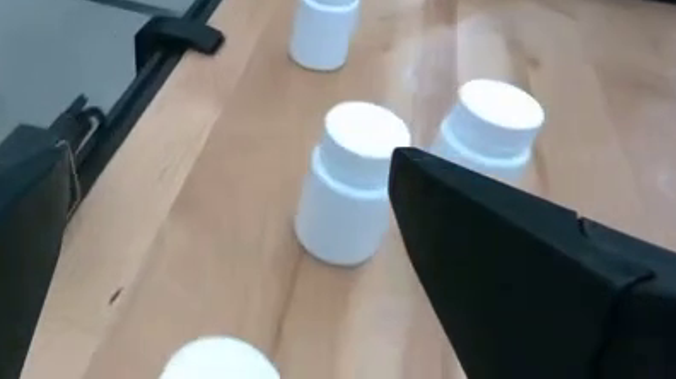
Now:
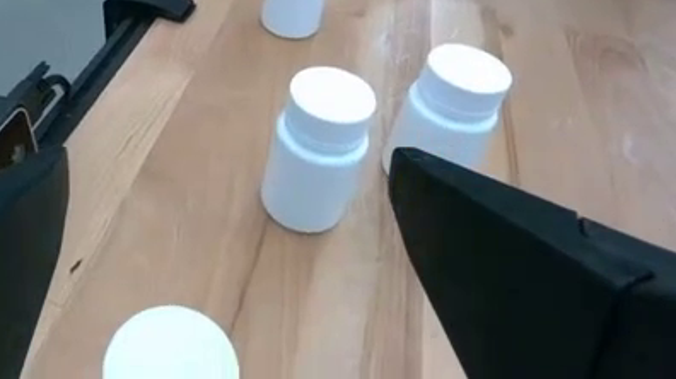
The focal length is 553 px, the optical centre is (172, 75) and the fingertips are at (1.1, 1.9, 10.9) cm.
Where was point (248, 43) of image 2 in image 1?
[277, 76]
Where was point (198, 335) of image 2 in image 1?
[245, 366]
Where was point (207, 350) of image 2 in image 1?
[252, 377]
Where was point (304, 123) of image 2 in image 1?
[338, 157]
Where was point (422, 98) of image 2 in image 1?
[455, 133]
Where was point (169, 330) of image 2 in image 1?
[217, 361]
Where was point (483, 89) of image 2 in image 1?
[517, 125]
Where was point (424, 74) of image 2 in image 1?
[456, 109]
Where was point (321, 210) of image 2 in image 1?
[356, 243]
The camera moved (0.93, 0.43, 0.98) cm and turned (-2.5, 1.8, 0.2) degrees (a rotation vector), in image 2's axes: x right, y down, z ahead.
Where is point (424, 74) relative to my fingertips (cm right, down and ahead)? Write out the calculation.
Same point in image 1: (456, 109)
Lens distortion: small, but the parallax is too slight for a reliable depth
Estimated depth ~ 25.0 cm
Right of the camera = (x - centre x) * depth / focal length = (424 - 172) * 25.0 / 553 = 11.4 cm
Down from the camera = (y - centre y) * depth / focal length = (74 - 75) * 25.0 / 553 = 0.0 cm
Offset = (right, down, depth) - fingertips = (11.4, 0.0, 25.0) - (1.1, 1.9, 10.9) = (10.3, -1.9, 14.1) cm
If I closed now, would that point be between the fingertips? no
